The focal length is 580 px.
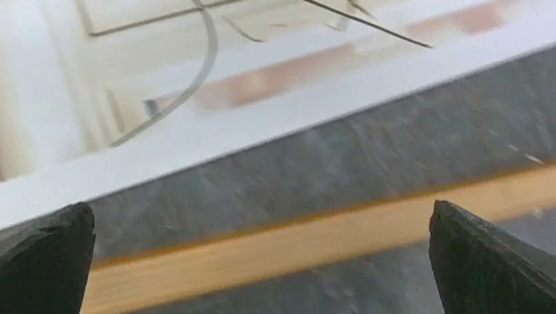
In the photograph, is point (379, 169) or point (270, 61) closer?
point (270, 61)

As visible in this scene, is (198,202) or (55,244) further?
(198,202)

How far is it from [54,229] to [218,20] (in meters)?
0.121

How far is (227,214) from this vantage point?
0.231 meters

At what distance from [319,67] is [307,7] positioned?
0.024 meters

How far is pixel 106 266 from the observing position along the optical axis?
0.218m

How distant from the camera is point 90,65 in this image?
0.207 m

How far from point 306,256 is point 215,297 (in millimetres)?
40

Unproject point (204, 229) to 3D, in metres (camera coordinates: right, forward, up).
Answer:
(-0.029, 0.228, -0.029)

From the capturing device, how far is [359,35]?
23.9 centimetres

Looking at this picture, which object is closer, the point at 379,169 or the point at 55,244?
the point at 55,244

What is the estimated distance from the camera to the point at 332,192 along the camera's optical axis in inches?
9.58

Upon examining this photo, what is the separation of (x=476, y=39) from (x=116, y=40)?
156 mm

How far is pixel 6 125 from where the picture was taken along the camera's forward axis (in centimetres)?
20.1

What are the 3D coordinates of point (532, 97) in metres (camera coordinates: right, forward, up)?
(0.119, 0.271, 0.028)

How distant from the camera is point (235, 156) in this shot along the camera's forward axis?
0.230 metres

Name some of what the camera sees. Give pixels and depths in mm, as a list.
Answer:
- frame rail [395, 226]: 237 mm

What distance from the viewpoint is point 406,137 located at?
0.829 feet
